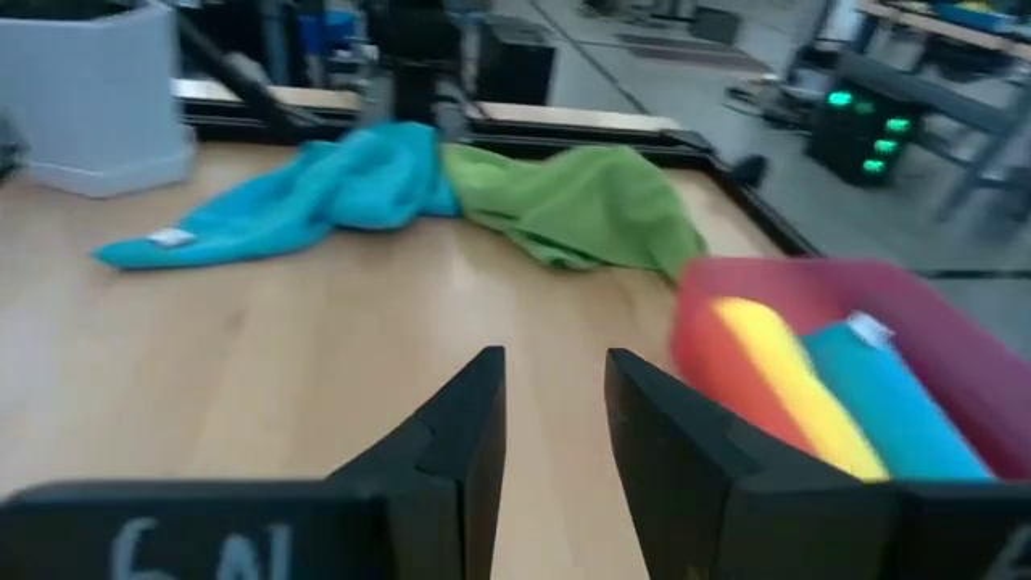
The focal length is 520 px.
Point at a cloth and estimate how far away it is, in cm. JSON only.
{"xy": [585, 207], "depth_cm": 44.3}
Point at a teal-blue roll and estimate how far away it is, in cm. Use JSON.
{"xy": [919, 442], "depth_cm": 28.2}
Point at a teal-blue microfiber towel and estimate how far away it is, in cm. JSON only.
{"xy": [363, 182], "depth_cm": 45.7}
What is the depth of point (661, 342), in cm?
39.0
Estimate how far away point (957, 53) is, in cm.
307.2
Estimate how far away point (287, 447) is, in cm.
28.4
